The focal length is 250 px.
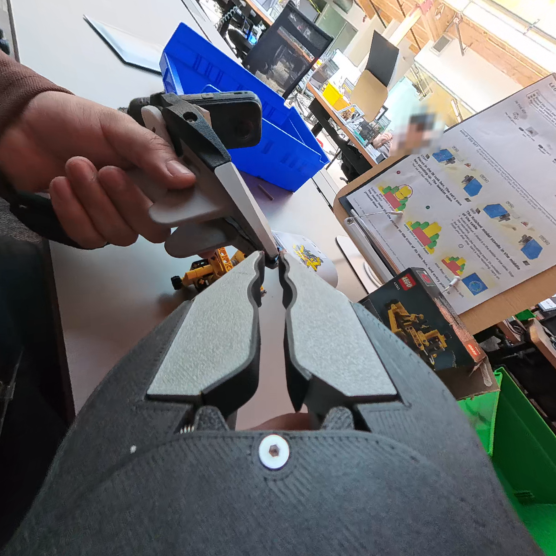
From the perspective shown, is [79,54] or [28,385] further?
[79,54]

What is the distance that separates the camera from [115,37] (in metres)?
0.459

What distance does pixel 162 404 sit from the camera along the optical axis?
62 mm

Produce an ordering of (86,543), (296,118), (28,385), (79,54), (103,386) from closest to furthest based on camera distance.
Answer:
(86,543) < (103,386) < (28,385) < (79,54) < (296,118)

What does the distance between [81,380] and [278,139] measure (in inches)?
16.98

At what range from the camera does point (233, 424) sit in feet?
0.687

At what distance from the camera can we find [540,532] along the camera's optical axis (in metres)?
0.370

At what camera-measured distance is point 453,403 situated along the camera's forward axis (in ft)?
0.209

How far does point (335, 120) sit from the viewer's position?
2016 mm

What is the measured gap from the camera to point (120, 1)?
0.586m

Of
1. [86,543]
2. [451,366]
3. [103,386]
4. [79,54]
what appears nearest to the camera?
[86,543]

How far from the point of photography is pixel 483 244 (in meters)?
0.425

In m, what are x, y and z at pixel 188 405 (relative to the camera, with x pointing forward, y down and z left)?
(0.062, 0.031, 0.022)

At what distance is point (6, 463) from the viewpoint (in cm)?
19.9

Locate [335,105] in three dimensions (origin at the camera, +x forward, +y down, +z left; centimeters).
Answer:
(225.4, -153.6, -50.2)

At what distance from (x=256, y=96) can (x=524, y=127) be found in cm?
52.1

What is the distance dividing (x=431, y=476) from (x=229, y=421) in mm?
190

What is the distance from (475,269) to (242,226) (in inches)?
17.21

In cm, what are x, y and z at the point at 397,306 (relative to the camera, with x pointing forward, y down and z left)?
(38.6, 4.3, -17.9)

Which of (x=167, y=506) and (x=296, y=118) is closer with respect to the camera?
(x=167, y=506)

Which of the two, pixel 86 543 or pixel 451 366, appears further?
pixel 451 366

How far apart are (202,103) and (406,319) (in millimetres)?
365
